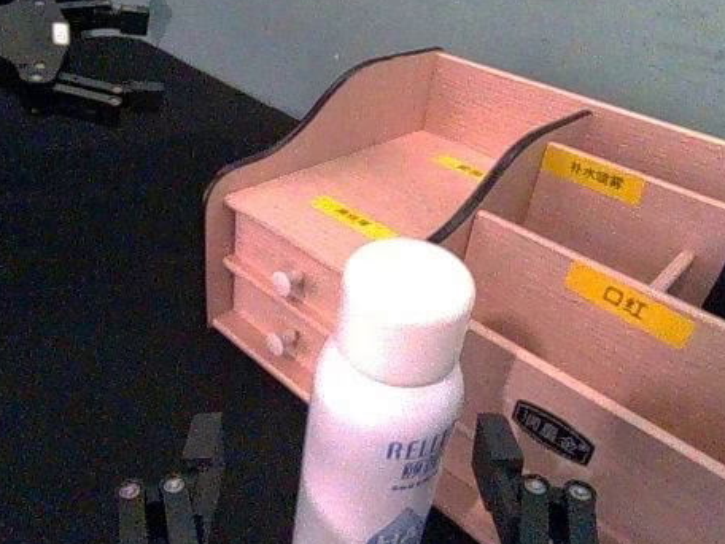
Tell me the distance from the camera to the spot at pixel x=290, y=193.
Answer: 32.7 cm
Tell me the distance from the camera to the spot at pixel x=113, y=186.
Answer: 47.5 cm
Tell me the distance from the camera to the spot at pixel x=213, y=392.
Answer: 31.7 cm
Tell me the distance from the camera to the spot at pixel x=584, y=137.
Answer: 35.5 cm
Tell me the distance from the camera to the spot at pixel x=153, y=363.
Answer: 32.6 cm
